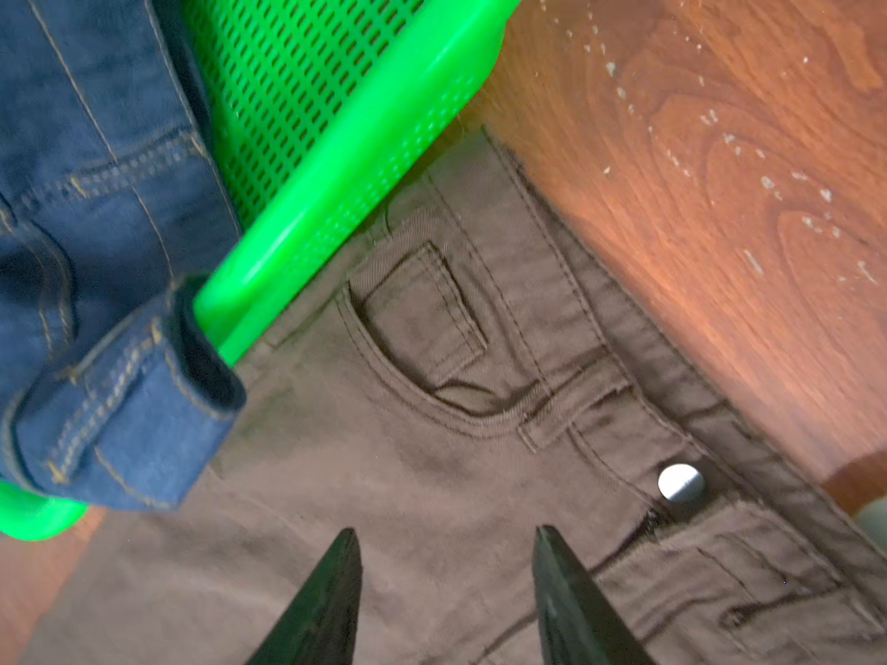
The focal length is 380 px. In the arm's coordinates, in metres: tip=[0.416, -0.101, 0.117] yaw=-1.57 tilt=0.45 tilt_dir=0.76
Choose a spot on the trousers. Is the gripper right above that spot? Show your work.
Trousers: pixel (474, 397)
Going straight down, the gripper lands at: (522, 417)
Offset right in the picture: about -0.025 m
Offset up in the picture: about 0.007 m
Picture right, in the arm's axes = (cos(yaw), sin(yaw)) = (cos(-1.57), sin(-1.57)) = (0.001, -1.000)
Picture up, in the arm's axes = (-sin(yaw), cos(yaw)) = (1.000, 0.001)
Move = offset right * picture right + offset up * picture up = -0.025 * (0.001, -1.000) + 0.007 * (1.000, 0.001) = (0.007, 0.025) m
New position = tip + move = (0.416, -0.101) + (0.007, 0.025) = (0.423, -0.076) m
Length of the move = sqrt(0.007^2 + 0.025^2) = 0.026 m
Lined up (within 0.02 m)? 0.026 >= 0.02, so no
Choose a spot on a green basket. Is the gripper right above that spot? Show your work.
Green basket: pixel (338, 83)
Going straight down, the gripper lands at: (522, 417)
Offset right in the picture: about -0.091 m
Offset up in the picture: about 0.151 m
Picture right, in the arm's axes = (cos(yaw), sin(yaw)) = (cos(-1.57), sin(-1.57)) = (0.001, -1.000)
Picture up, in the arm's axes = (-sin(yaw), cos(yaw)) = (1.000, 0.001)
Move = offset right * picture right + offset up * picture up = -0.091 * (0.001, -1.000) + 0.151 * (1.000, 0.001) = (0.151, 0.091) m
New position = tip + move = (0.416, -0.101) + (0.151, 0.091) = (0.567, -0.010) m
Length of the move = sqrt(0.151^2 + 0.091^2) = 0.176 m
Lined up (within 0.02 m)? 0.176 >= 0.02, so no
